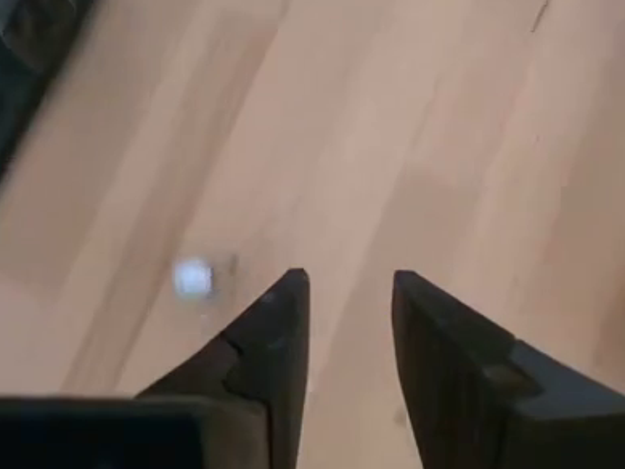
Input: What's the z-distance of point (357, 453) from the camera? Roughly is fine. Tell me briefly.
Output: Looking through the camera, point (357, 453) is about 28 cm away.
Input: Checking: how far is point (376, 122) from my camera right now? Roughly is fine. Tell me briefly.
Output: Point (376, 122) appears at a camera distance of 29 cm.
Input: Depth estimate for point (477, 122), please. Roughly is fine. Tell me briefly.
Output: The estimated depth of point (477, 122) from the camera is 30 cm.
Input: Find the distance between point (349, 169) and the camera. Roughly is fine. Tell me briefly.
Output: From where the picture was taken, point (349, 169) is about 29 cm away.
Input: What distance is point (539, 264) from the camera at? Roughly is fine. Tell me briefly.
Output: The z-distance from the camera to point (539, 264) is 30 cm.
